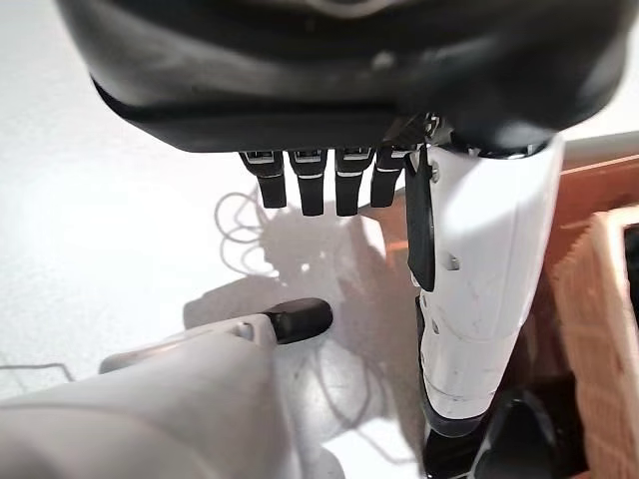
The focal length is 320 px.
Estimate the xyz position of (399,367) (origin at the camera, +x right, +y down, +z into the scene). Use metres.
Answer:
(0.120, 0.223, 0.538)

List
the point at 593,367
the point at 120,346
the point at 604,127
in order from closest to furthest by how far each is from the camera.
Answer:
1. the point at 593,367
2. the point at 120,346
3. the point at 604,127

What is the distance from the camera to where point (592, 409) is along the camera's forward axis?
20.5 centimetres

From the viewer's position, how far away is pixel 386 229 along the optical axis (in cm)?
59.2

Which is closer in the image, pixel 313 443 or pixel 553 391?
pixel 553 391

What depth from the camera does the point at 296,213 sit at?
576 mm

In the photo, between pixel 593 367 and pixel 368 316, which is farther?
pixel 368 316

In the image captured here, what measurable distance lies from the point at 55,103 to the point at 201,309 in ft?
1.460

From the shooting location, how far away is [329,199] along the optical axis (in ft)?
1.939

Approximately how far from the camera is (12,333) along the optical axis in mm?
477

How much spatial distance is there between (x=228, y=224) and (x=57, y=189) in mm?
280

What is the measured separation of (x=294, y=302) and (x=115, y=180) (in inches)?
14.43

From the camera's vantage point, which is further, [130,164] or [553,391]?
[130,164]

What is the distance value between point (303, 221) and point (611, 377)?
0.459 meters

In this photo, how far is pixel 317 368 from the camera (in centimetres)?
52.1

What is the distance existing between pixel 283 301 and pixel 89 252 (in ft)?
1.045

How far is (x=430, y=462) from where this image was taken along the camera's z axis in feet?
1.604

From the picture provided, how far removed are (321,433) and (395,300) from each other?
0.240 meters

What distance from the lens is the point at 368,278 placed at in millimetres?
567

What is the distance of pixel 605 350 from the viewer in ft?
0.572

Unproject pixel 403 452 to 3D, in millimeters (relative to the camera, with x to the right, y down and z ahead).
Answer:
(121, 346, 510)

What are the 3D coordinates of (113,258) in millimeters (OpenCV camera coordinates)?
(-345, 39, 518)

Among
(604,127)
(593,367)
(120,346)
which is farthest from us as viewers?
(604,127)
